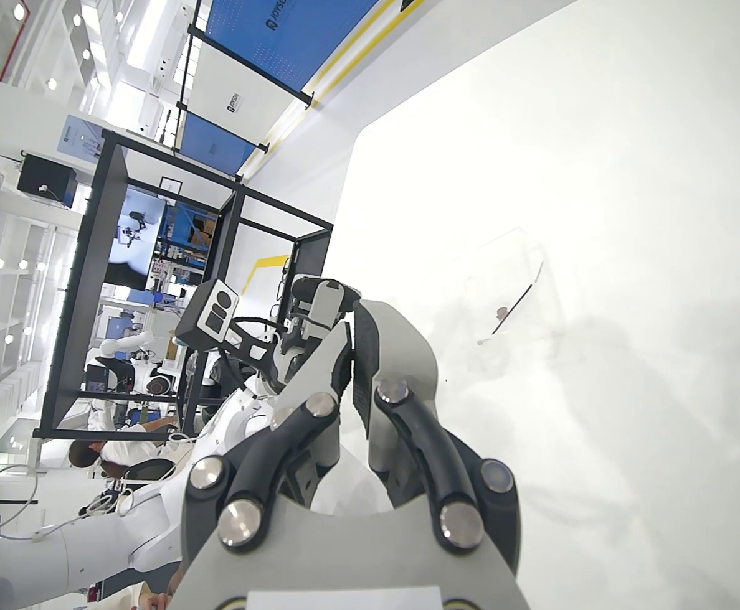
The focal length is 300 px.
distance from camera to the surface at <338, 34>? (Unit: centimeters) 274.1 cm from the camera.
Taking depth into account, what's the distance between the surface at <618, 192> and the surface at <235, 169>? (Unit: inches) It's about 214.6 in.
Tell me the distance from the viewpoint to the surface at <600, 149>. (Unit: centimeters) The surface at <600, 149> sits about 26.8 cm away.
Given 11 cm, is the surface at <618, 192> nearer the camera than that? no
